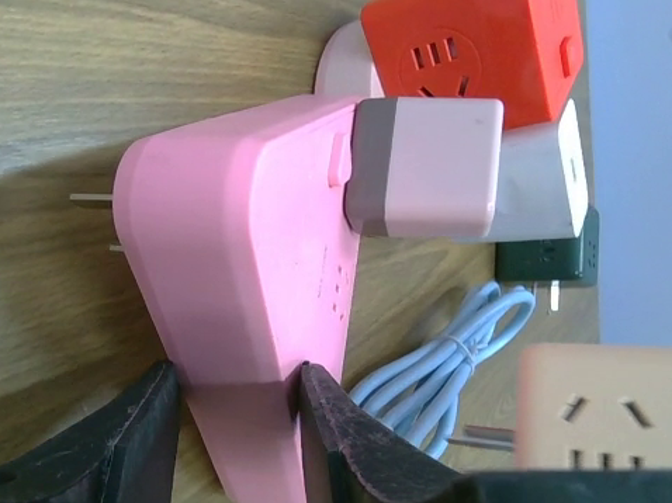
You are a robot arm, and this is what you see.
Input: To slide the red cube socket at <451, 30> away from the beige square plug at <599, 408>, which way do I push it, left or right, from the camera's view?
(A) right
(B) left
Output: (B) left
Input: In the camera image, which way should you move to go from the beige square plug at <599, 408> toward the red cube socket at <451, 30>, left or right?
(A) right
(B) left
Output: (B) left
